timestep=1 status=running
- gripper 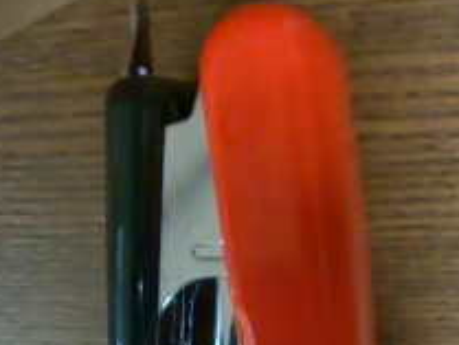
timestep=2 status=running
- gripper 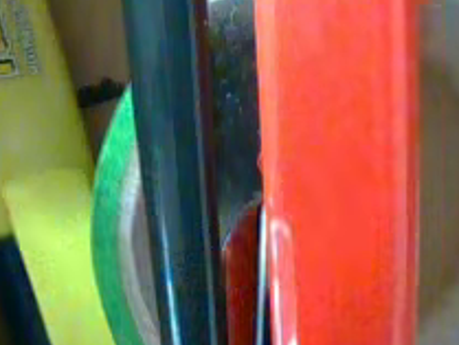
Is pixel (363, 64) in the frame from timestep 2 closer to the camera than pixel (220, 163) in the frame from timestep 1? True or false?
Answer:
True.
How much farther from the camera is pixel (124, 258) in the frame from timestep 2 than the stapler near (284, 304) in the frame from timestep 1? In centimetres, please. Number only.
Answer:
2.3
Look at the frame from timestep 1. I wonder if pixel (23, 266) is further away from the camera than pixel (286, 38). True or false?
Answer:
True.
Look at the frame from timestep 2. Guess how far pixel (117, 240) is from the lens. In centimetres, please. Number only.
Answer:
11.1
